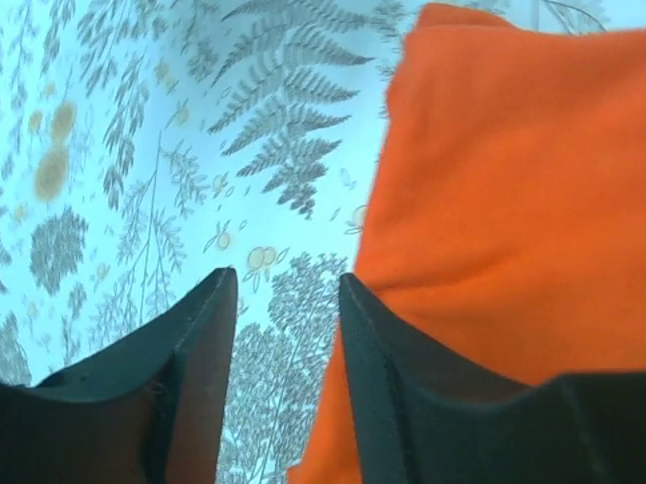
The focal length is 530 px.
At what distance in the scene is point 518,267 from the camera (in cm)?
16.9

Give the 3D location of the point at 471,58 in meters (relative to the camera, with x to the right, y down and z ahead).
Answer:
(0.053, -0.066, 0.189)

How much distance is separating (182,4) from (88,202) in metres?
0.144

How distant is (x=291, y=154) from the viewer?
263mm

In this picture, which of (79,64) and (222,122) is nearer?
(222,122)

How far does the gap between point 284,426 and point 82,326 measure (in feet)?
0.512

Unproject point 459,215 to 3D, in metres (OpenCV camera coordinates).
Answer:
(0.047, -0.009, 0.183)

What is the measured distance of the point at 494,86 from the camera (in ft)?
0.613

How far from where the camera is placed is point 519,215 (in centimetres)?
17.5

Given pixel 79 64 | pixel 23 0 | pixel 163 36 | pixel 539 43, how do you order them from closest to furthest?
pixel 539 43 < pixel 163 36 < pixel 79 64 < pixel 23 0

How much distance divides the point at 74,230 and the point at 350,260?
20.5 cm

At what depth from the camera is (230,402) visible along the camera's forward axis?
253 millimetres

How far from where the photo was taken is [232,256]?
269 mm

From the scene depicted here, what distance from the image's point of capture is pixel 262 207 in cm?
26.6

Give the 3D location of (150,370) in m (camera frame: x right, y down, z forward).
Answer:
(-0.026, 0.019, 0.077)

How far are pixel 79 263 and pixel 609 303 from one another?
29.4cm

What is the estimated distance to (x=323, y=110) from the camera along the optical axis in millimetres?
259

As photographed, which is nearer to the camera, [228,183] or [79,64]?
[228,183]

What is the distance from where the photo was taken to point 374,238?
0.194 meters

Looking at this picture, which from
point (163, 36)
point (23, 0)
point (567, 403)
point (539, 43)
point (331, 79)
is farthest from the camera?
point (23, 0)

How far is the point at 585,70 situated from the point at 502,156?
40mm

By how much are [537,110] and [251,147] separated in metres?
0.147

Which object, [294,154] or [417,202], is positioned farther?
[294,154]
